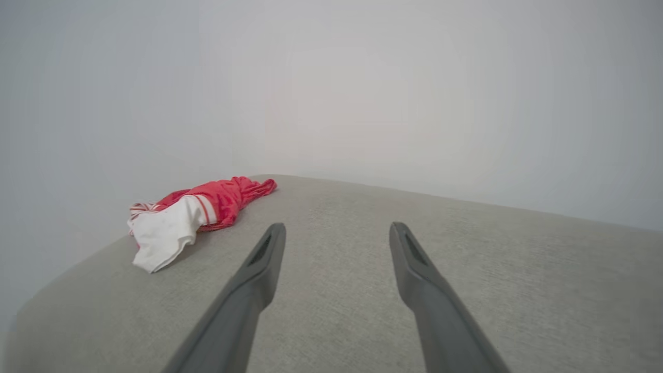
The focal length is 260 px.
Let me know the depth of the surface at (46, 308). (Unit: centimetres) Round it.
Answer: 31 centimetres.
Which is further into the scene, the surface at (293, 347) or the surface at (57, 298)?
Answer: The surface at (57, 298).
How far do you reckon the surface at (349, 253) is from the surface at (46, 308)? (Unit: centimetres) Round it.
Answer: 41 centimetres.
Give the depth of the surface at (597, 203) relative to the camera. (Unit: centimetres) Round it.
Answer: 40 centimetres.
